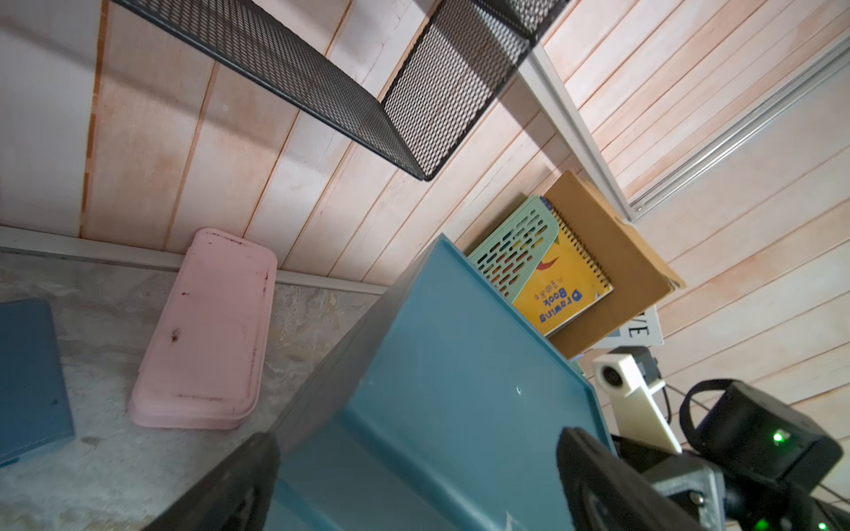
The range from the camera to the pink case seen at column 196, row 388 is twenty-five centimetres.
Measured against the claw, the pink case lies left.
